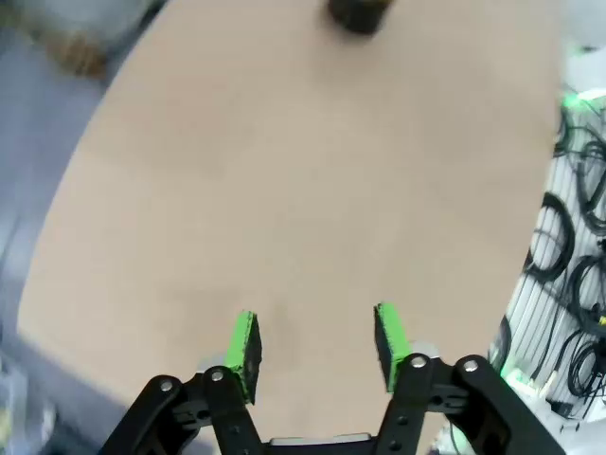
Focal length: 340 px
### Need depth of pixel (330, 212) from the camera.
around 38.1 cm

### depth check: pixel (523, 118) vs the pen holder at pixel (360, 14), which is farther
pixel (523, 118)

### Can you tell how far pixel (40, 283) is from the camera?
around 33.8 cm

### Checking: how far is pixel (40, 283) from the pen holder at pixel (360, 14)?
around 51.3 cm

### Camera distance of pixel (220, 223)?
around 36.7 cm

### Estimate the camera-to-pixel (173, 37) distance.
around 36.3 cm

